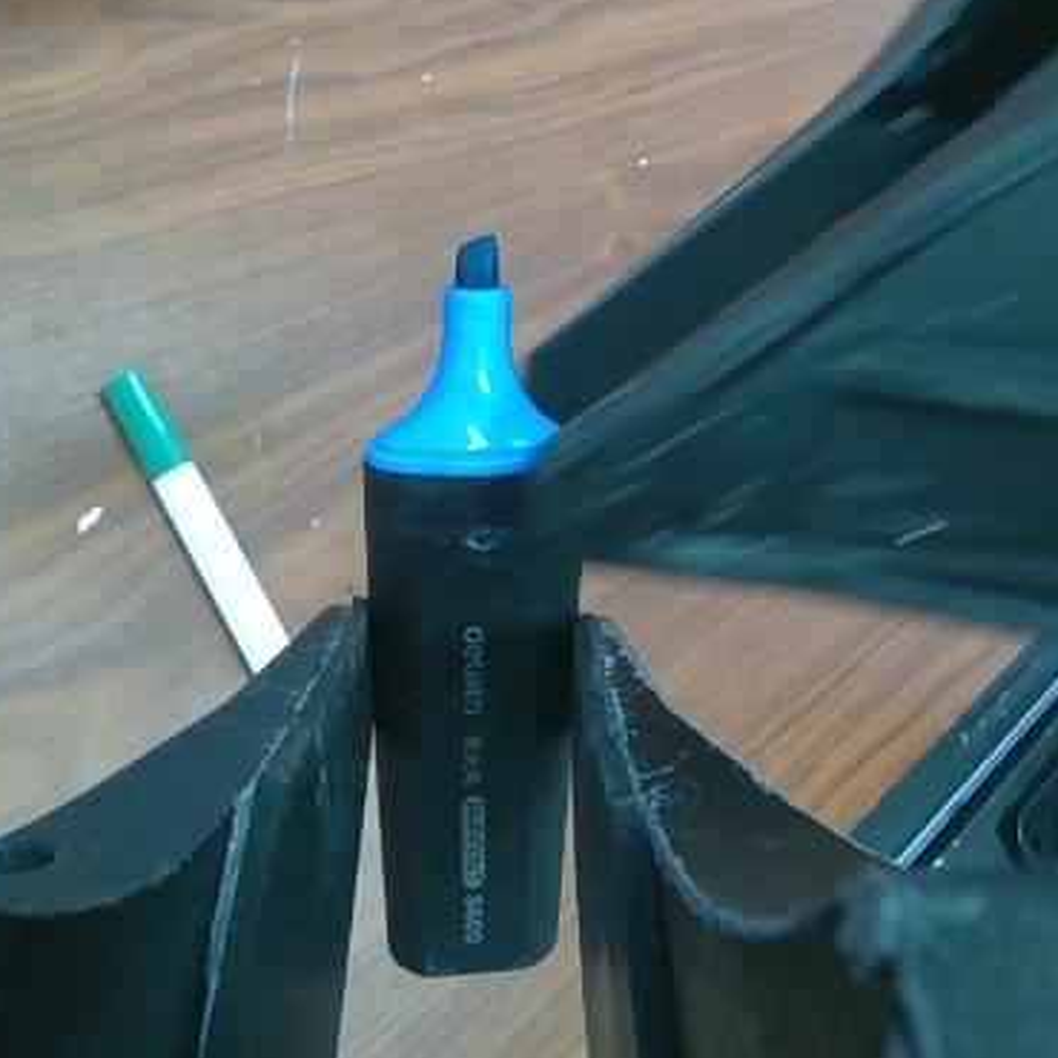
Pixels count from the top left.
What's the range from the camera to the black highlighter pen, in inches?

5.6

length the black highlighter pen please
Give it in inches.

3.7

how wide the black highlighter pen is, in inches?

1.0

